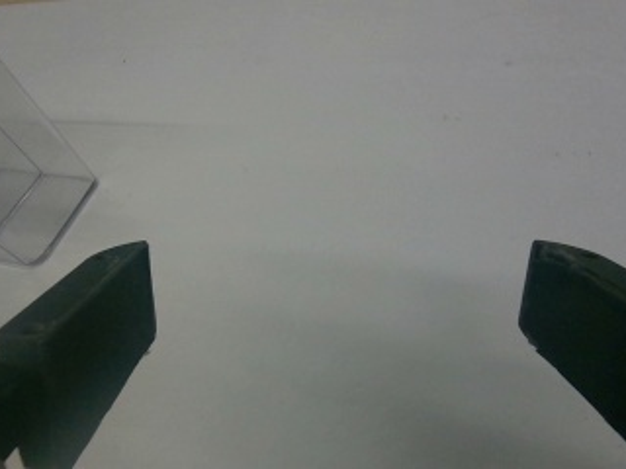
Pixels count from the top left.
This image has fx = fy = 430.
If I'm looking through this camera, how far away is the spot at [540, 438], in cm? 12.6cm
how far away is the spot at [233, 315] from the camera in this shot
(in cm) 16.8cm
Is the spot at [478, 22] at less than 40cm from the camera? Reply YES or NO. YES
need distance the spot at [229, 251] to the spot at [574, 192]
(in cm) 14.5cm
